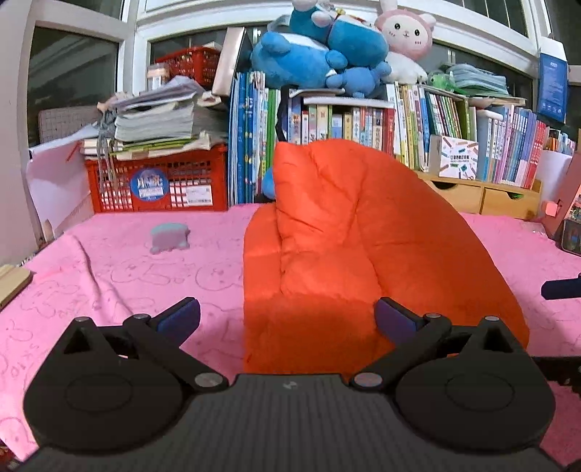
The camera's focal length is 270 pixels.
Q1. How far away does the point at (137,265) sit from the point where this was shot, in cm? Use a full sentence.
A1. The point at (137,265) is at a depth of 33.8 cm.

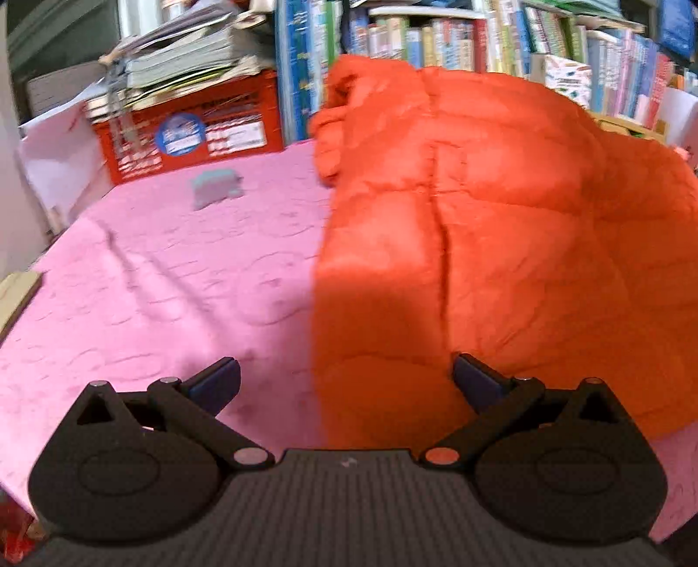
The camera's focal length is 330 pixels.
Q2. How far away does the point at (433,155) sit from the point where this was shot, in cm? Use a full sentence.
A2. The point at (433,155) is at a depth of 18.5 cm.

